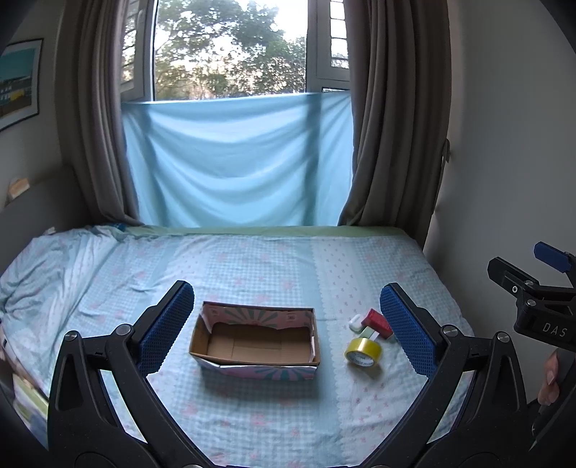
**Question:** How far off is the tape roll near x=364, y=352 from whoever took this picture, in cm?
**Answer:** I'd estimate 45.6 centimetres.

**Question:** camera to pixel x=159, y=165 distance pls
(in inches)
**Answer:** It's roughly 43.3 inches from the lens.

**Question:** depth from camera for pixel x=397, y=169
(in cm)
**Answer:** Depth: 92.7 centimetres.

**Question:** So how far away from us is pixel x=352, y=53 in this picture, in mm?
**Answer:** Roughly 716 millimetres.

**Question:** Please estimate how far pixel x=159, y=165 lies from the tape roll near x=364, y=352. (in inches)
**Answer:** Best guess: 51.4 inches.

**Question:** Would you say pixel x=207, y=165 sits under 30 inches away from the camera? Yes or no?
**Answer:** No.

